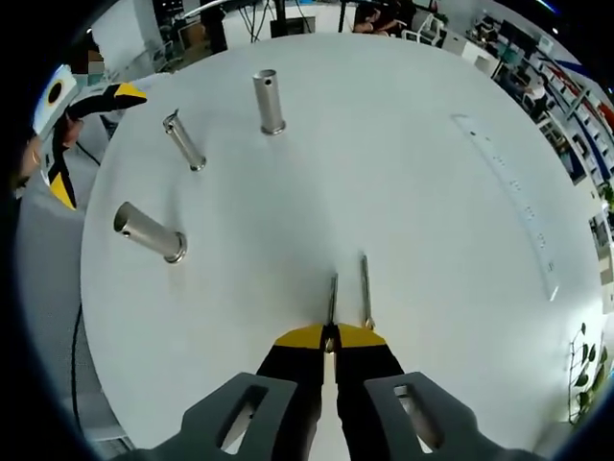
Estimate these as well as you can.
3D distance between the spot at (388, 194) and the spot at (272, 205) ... 9.3 cm.
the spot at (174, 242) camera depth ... 12.7 cm.
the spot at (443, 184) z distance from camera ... 16.5 cm.
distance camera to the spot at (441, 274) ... 13.6 cm.
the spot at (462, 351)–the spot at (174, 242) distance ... 24.3 cm.
